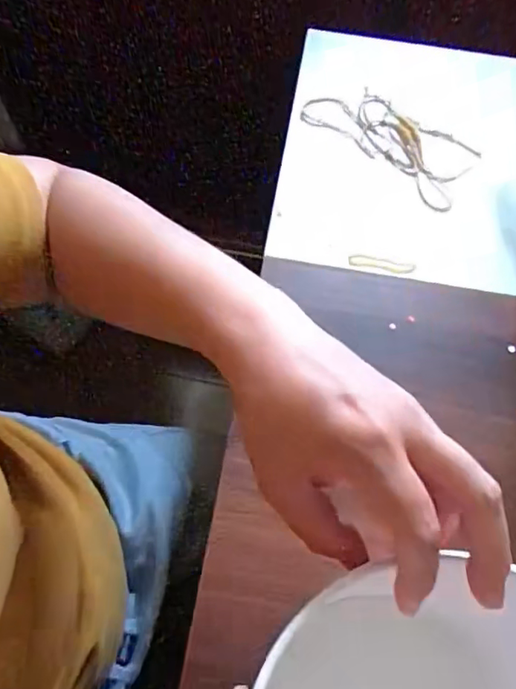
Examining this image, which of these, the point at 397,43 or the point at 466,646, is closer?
the point at 466,646

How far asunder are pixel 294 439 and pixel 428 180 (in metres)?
0.336

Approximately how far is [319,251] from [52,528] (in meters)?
0.298

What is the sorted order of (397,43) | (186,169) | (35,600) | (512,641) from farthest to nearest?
(397,43), (186,169), (35,600), (512,641)

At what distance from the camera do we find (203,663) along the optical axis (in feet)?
1.040

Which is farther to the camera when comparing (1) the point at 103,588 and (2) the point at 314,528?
(1) the point at 103,588

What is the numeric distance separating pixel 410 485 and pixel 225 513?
184 mm

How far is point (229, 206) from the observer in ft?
1.790

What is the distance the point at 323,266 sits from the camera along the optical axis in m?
0.437

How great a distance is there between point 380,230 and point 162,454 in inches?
12.93

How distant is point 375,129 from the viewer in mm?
497

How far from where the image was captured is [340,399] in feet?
0.708

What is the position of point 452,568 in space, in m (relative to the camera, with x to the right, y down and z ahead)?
(0.081, 0.093, 0.226)

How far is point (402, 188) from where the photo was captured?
1.535 ft

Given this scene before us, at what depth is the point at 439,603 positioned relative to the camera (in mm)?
233

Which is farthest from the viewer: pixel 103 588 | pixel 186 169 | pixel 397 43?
pixel 397 43

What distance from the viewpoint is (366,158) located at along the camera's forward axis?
47.9cm

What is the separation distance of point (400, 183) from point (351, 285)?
0.370 feet

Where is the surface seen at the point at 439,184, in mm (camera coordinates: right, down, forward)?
(159, -140, 475)

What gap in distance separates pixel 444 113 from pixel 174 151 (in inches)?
14.36

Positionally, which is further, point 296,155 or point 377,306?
point 296,155

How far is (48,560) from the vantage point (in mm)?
400

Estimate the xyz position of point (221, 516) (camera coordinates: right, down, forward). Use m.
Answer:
(-0.023, 0.112, 0.354)
